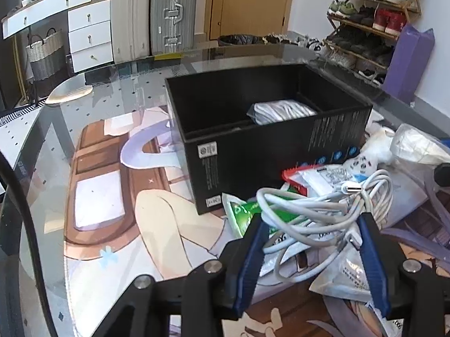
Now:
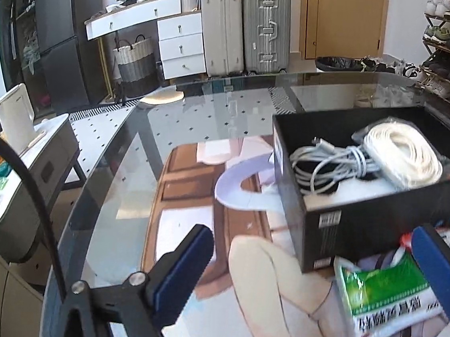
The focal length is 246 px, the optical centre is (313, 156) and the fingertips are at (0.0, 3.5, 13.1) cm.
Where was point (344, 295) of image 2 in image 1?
[234, 225]
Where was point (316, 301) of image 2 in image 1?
[213, 237]
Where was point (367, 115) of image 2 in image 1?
[249, 73]
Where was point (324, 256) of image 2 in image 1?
[213, 193]
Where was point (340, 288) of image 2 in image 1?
[230, 219]
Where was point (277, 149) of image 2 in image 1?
[169, 109]
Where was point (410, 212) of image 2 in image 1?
[284, 146]
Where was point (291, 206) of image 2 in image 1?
[183, 157]
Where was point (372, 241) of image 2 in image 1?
[255, 177]
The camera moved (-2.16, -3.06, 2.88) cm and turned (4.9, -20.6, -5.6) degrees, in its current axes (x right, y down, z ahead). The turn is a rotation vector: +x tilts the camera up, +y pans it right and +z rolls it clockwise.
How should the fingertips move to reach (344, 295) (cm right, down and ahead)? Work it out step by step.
Match in image 1: (234, 225)
Lens distortion: too large to triangulate
Estimated depth ≈ 14.7 cm
Right of the camera ≈ 2.1 cm
Down from the camera ≈ 9.5 cm
Offset = (right, down, depth) - fingertips = (2.1, 9.5, 14.7) - (0.0, 3.5, 13.1) = (2.1, 6.0, 1.6) cm
Would closing now pinch that exact spot? no
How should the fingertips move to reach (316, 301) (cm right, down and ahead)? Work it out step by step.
Match in image 1: (213, 237)
Lens distortion: too large to triangulate
Estimated depth ≈ 15.2 cm
Right of the camera ≈ 0.2 cm
Down from the camera ≈ 10.3 cm
Offset = (right, down, depth) - fingertips = (0.2, 10.3, 15.2) - (0.0, 3.5, 13.1) = (0.2, 6.8, 2.1) cm
Would closing now pinch that exact spot? no
